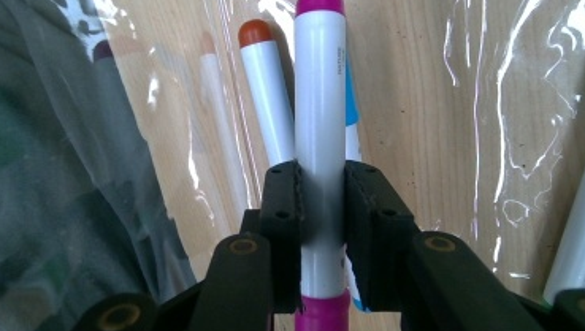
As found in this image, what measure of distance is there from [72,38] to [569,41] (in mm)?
250

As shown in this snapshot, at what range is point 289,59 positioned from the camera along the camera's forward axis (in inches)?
5.76

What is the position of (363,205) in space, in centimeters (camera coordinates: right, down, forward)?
(1.7, 0.9, 8.2)

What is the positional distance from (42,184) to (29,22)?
0.103 metres

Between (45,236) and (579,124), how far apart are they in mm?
263

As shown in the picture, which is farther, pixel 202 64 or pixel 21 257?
pixel 21 257

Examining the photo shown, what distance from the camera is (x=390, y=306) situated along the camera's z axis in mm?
80

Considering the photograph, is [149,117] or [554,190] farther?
[149,117]

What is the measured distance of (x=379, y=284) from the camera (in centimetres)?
7.9

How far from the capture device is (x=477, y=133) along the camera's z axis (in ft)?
0.445

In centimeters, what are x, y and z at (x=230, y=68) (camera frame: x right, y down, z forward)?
(-2.8, -4.4, 15.5)

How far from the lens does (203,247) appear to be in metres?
0.191

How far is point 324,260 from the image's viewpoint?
0.322 ft

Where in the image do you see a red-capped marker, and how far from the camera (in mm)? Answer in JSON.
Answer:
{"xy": [267, 94], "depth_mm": 140}

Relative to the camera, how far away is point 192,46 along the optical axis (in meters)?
0.157

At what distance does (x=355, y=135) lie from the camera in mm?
139

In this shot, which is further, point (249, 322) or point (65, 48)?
point (65, 48)
